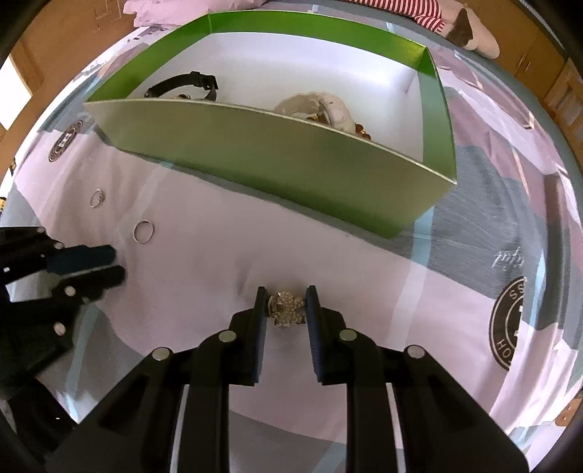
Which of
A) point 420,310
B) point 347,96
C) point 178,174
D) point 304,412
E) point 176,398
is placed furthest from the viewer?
point 347,96

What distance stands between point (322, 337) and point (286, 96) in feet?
0.688

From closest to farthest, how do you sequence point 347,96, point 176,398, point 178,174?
1. point 176,398
2. point 178,174
3. point 347,96

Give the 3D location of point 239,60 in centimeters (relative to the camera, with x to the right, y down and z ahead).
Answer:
(-6.4, -23.3, 22.3)

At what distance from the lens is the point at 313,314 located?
0.096 metres

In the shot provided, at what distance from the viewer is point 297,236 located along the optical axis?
0.466 feet

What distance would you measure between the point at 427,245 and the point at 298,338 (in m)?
0.110

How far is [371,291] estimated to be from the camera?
130 mm

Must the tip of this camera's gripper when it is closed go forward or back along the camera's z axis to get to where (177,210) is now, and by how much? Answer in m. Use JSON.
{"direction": "forward", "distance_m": 0.020}

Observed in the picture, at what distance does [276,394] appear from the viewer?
0.109m

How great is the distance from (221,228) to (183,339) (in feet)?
0.252

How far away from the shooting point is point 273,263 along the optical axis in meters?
0.136

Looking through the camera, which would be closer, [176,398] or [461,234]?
[176,398]

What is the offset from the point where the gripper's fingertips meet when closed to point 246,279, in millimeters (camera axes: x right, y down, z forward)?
(-27, -11, 4)

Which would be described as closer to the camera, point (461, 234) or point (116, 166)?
point (461, 234)

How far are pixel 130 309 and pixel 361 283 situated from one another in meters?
0.158

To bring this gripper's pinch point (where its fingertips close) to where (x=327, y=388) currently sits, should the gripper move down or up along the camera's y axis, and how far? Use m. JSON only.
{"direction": "down", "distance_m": 0.054}

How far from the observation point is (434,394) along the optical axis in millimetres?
48

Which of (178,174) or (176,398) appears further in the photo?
(178,174)

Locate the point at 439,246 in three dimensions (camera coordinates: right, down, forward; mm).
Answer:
(113, 7, 140)

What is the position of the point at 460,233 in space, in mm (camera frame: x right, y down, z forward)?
(139, -3, 143)

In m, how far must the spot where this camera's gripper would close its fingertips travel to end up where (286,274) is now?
0.015

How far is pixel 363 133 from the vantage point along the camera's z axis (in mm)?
170

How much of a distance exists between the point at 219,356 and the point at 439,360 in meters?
0.144

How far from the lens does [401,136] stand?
0.572ft

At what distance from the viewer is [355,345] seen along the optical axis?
0.235 feet

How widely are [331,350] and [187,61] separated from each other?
0.330m
